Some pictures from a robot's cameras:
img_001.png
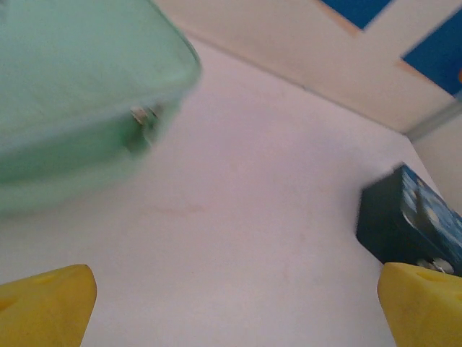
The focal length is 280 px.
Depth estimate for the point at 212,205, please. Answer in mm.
287
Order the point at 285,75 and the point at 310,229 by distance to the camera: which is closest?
point at 310,229
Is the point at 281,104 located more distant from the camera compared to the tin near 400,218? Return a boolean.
True
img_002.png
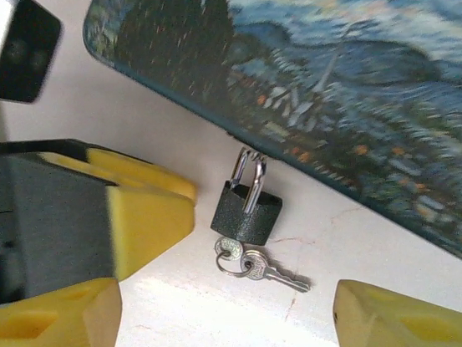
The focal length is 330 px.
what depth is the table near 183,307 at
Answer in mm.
202
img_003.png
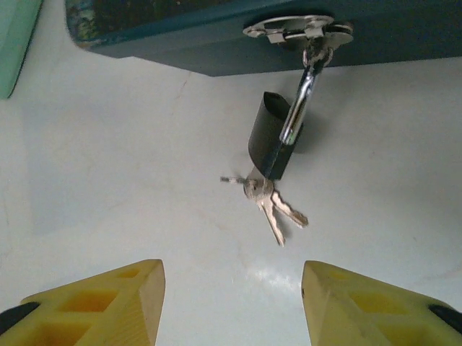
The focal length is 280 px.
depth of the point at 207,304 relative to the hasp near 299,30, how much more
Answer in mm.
115
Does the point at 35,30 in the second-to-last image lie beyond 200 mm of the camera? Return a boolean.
False
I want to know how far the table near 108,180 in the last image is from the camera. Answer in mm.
237
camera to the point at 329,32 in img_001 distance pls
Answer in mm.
499
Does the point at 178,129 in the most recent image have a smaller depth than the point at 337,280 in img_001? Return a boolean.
True
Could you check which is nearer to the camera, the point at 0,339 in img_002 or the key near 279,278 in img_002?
point at 0,339 in img_002
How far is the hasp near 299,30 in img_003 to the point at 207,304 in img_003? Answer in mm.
171
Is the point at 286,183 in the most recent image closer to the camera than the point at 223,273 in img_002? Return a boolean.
True
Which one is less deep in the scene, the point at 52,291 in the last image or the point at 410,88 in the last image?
point at 52,291 in the last image
